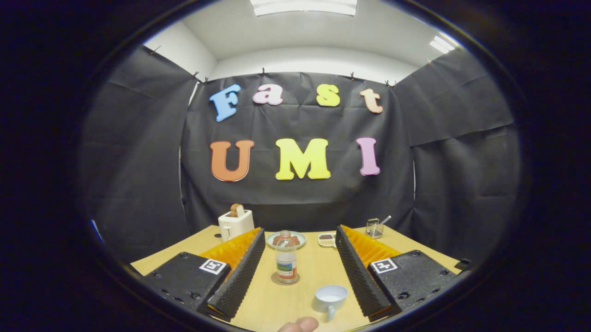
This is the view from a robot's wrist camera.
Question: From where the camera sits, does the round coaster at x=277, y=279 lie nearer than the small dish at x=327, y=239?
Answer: Yes.

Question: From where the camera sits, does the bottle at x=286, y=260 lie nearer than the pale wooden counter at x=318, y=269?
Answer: Yes.

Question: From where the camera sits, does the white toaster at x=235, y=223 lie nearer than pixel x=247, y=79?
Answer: Yes.

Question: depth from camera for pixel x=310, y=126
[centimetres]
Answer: 100.7 centimetres.

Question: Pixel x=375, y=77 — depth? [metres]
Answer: 1.172 metres.

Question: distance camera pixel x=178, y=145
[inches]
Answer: 33.1 inches.

